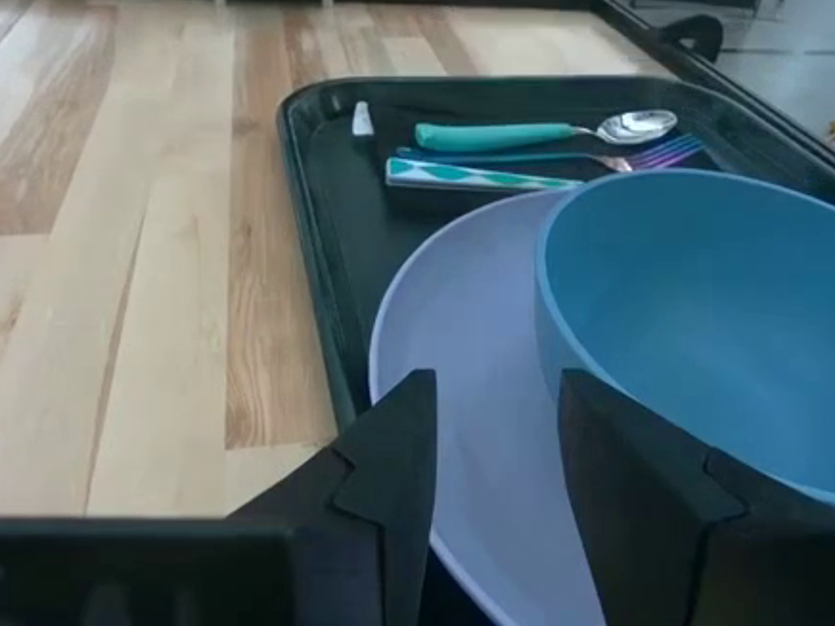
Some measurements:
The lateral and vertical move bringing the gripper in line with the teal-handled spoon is 53 millimetres to the right and 5 millimetres up.
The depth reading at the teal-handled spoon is 430 millimetres.
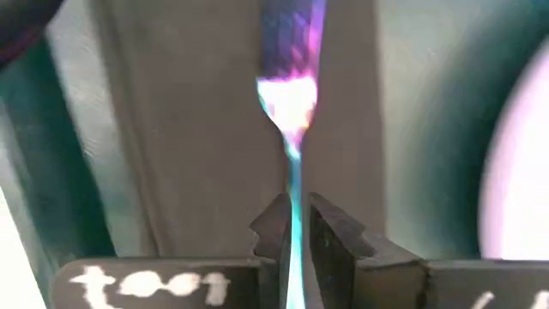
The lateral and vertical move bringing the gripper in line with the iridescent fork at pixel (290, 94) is 5 millimetres to the left and 40 millimetres up.
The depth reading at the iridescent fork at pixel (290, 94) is 115 millimetres.
